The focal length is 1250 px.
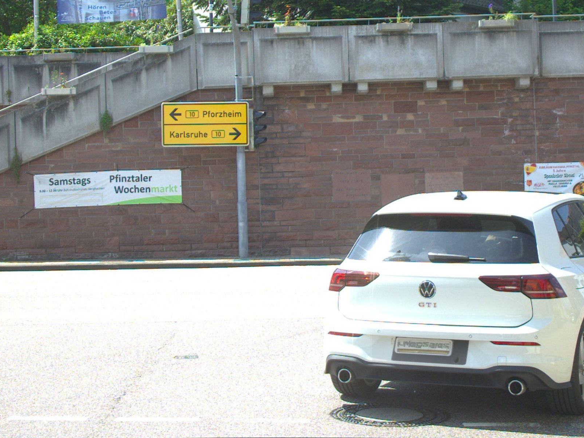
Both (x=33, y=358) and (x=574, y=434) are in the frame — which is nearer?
(x=574, y=434)

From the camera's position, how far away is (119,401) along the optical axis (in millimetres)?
8747

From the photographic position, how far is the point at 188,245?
2944cm

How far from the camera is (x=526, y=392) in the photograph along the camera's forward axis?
7.53 m

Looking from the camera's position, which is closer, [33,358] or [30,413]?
[30,413]

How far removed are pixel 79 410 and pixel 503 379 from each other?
9.33 ft

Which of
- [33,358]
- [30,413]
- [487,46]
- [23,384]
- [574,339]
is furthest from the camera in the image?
[487,46]

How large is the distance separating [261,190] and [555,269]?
855 inches

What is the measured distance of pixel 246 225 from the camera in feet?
96.5

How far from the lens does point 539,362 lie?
757 cm

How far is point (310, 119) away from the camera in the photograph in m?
29.5

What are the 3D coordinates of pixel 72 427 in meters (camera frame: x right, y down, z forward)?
(-1.37, 1.29, 7.76)

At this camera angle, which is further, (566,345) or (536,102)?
(536,102)

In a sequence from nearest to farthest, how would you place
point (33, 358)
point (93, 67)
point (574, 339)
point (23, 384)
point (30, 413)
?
point (574, 339), point (30, 413), point (23, 384), point (33, 358), point (93, 67)

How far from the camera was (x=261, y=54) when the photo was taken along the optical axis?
1150 inches

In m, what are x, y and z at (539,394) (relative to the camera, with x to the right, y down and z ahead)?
(1.49, 1.05, 7.53)

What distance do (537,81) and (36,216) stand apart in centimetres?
1216

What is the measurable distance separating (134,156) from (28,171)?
2531 mm

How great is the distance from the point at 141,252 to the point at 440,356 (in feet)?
72.9

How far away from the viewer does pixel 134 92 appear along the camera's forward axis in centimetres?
2925

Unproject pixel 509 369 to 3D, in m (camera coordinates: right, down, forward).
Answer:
(1.34, 0.93, 7.75)

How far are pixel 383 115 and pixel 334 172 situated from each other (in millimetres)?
1747

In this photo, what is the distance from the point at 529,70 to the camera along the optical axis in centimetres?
2886
